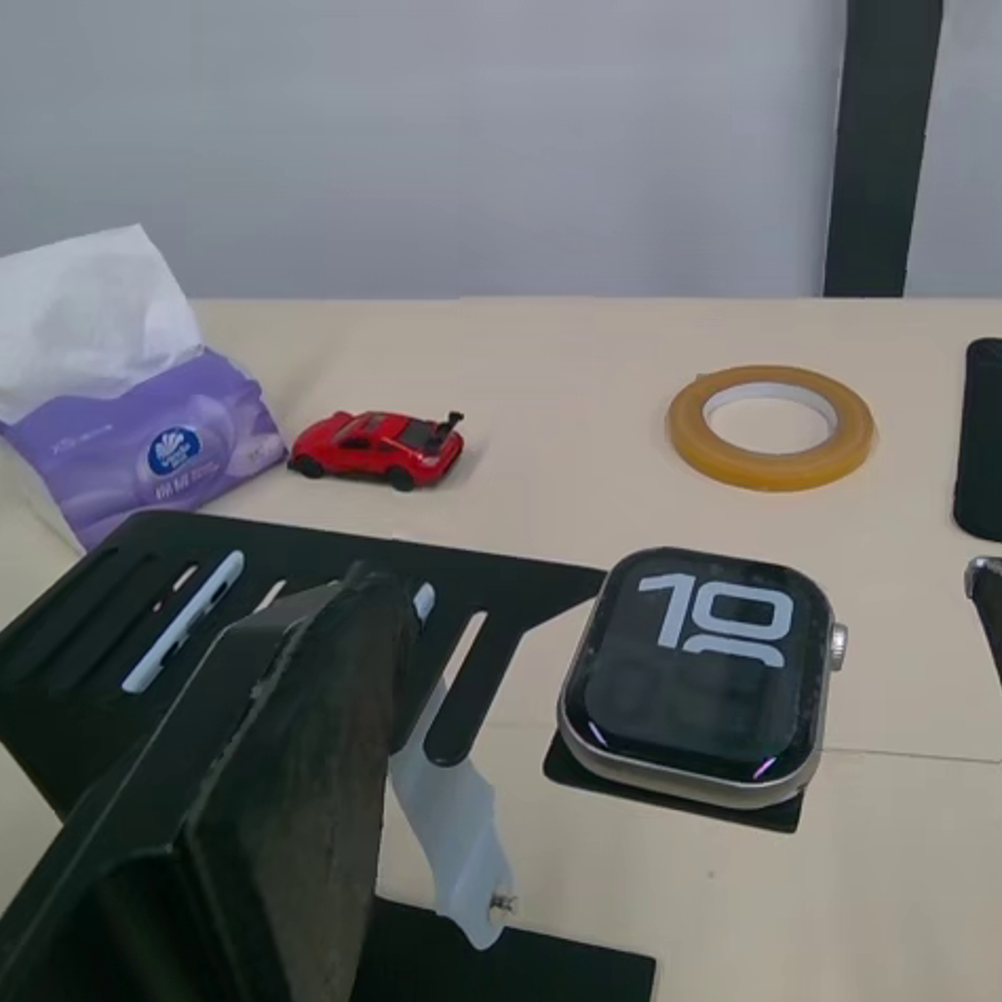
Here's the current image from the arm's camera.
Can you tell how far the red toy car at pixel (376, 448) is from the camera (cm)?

45.6

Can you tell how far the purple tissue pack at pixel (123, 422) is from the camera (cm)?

42.1

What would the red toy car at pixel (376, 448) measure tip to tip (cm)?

9.8

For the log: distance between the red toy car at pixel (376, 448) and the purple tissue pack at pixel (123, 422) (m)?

0.125

